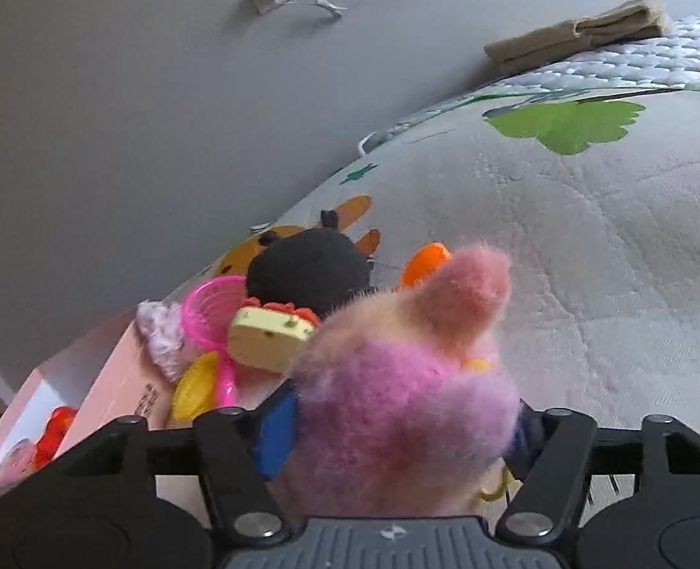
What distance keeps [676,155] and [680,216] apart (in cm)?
6.5

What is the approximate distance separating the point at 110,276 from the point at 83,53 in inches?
23.60

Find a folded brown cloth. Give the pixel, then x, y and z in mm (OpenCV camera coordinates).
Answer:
(578, 33), at (426, -483, 700)

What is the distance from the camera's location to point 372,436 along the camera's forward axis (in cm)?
10.4

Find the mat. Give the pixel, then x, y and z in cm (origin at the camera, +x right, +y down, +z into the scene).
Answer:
(665,234), at (15.3, -2.4, 18.5)

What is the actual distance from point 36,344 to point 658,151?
160.5 cm

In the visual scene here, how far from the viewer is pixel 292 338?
0.257 metres

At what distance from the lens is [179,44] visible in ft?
2.990

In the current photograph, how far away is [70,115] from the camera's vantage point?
96.0 centimetres

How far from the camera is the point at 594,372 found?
0.516ft

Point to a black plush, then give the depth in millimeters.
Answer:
[310,268], 281 millimeters

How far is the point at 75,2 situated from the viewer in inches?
32.76

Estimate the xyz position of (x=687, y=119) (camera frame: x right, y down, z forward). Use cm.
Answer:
(24.5, -12.2, 25.4)

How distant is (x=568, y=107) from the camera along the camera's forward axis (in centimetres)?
35.5

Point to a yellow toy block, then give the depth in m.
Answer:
(270, 336), 0.263 m

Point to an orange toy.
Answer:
(427, 261)

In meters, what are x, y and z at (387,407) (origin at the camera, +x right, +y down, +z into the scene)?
(0.008, 0.028, 0.103)

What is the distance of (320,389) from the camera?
0.356 ft

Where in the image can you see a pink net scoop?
(211, 320)

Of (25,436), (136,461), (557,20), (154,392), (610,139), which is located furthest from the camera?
(557,20)

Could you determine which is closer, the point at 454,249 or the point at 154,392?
the point at 454,249

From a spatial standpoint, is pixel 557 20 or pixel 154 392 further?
pixel 557 20

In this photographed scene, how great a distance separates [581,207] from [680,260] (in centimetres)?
7.4
